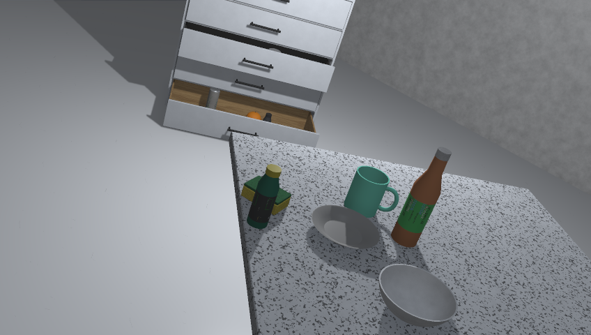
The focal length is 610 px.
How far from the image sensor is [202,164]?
266.4 centimetres

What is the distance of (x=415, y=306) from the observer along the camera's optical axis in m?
1.146

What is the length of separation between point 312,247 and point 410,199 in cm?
24.0

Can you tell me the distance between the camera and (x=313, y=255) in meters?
1.199

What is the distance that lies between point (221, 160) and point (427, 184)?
1.608 meters

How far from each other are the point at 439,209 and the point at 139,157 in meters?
1.463

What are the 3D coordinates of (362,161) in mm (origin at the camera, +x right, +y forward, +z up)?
(182, 1637, 16)

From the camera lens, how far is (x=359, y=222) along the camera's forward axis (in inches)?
52.53

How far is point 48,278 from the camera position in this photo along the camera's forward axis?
1.819 metres

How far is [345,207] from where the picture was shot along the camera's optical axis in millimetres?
1353

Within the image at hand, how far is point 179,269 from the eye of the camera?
2.026 meters

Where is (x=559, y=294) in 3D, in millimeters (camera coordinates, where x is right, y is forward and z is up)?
(587, 1343, -282)

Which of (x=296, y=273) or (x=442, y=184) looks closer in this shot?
(x=296, y=273)

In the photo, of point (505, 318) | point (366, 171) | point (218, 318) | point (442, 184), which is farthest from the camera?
point (218, 318)

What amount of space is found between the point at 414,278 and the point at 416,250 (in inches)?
6.03

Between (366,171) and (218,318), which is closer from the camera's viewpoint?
(366,171)

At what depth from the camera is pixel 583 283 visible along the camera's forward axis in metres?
1.420

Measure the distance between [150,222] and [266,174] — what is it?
44.82 inches

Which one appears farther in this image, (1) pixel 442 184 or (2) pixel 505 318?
(1) pixel 442 184

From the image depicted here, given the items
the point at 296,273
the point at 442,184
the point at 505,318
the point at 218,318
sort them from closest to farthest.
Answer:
the point at 296,273, the point at 505,318, the point at 442,184, the point at 218,318

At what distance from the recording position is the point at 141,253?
6.688 ft

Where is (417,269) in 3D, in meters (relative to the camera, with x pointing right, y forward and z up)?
(0.237, 1.178, -0.199)

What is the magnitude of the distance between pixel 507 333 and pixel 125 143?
6.248 feet
